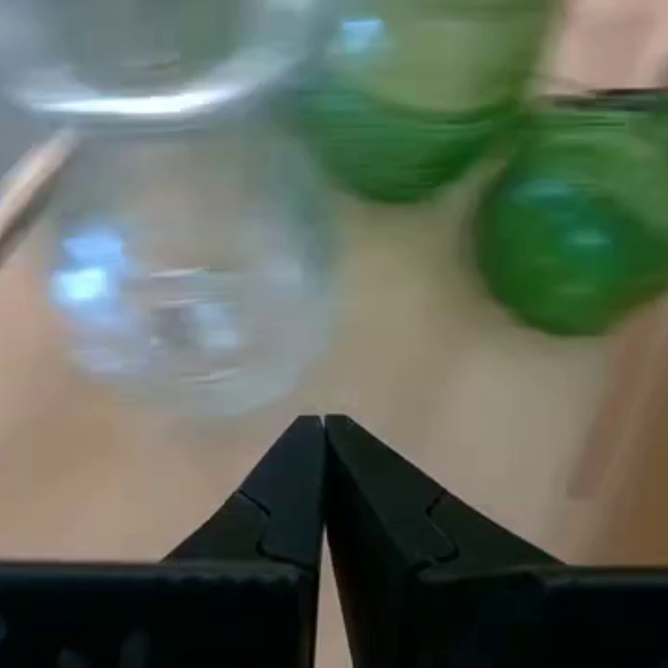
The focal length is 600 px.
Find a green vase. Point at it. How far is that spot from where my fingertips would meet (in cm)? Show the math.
Where the fingertips would meet: at (328, 445), depth: about 11.0 cm
Green vase: at (414, 89), depth: about 16.6 cm
Ahead = object depth - fingertip depth = 16.6 - 11.0 = 5.6 cm
Right of the fingertips: about 2.9 cm
Down from the fingertips: about -8.8 cm
Total distance = sqrt(ahead^2 + right^2 + down^2) = sqrt(5.6^2 + 2.9^2 + (-8.8)^2) = 10.8 cm
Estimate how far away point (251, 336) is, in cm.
19.0
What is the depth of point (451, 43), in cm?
15.5
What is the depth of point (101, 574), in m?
0.034
